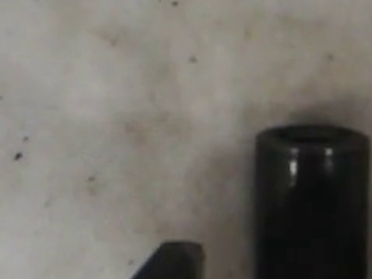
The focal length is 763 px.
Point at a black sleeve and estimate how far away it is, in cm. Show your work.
Pixel: (312, 239)
Edge pixels: (253, 244), (367, 246)
Span in the image = sqrt((367 - 253)**2 + (246 - 244)**2) = 114 px
Physical span ~ 1.8 cm
Distance from the camera = focal length * physical span / span in the image = 763 * 1.8 / 114 = 12.0 cm
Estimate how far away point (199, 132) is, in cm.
13.3
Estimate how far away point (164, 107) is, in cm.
13.3
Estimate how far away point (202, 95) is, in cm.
13.2
